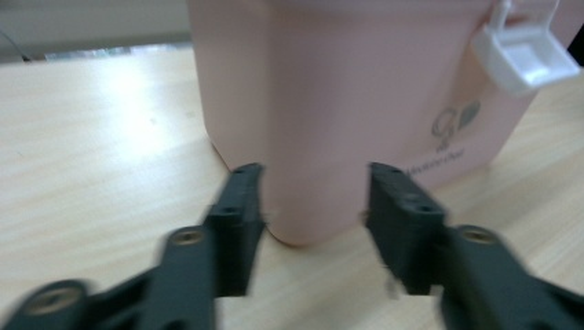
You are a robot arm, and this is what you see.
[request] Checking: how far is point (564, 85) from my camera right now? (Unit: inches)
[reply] 17.2 in
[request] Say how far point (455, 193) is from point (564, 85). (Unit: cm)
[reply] 37.8 cm
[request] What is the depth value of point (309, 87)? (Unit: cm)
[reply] 11.0 cm
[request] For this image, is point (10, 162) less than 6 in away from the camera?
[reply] Nope
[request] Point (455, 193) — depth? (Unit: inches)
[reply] 8.7 in
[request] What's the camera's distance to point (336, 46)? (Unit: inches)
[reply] 4.0 in
